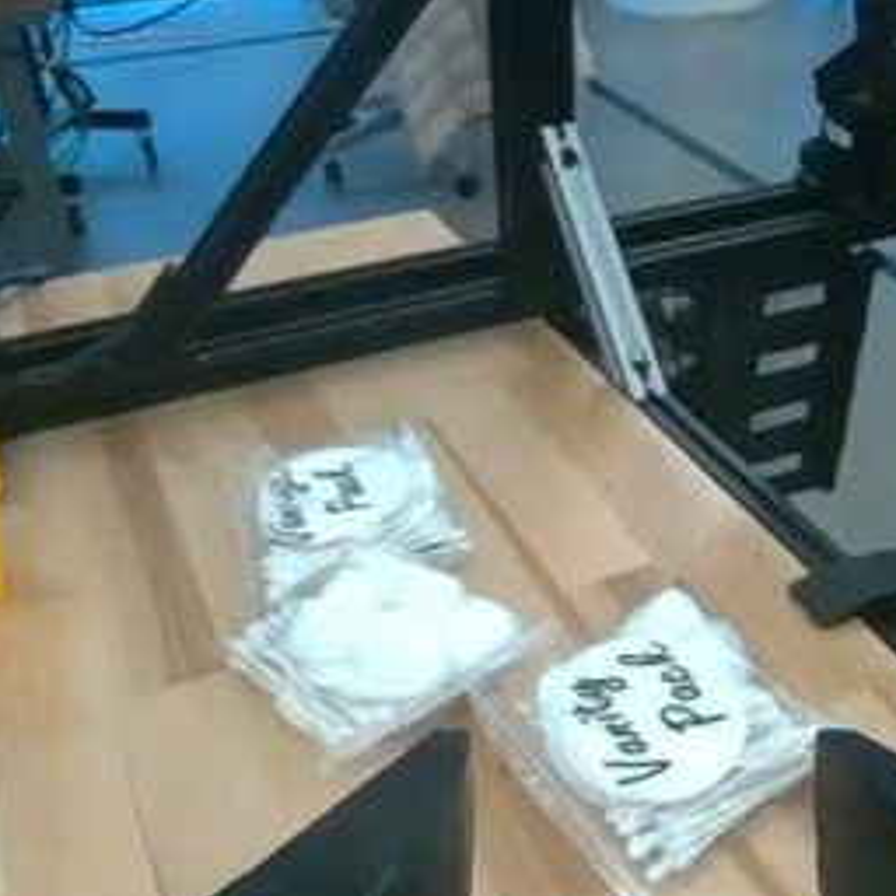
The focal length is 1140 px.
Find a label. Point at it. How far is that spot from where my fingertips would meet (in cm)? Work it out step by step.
Where the fingertips would meet: pixel (661, 779), depth ≈ 11.0 cm
Label: pixel (645, 726), depth ≈ 37.2 cm
Forward = object depth − fingertip depth = 37.2 − 11.0 = 26.2 cm
Right of the fingertips ≈ 1.9 cm
Down from the fingertips ≈ 2.8 cm
Straight-line distance = √(forward² + right² + down²) = √(26.2² + 1.9² + 2.8²) = 26.4 cm
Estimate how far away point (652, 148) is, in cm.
308.1
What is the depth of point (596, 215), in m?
0.60
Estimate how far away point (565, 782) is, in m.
0.37
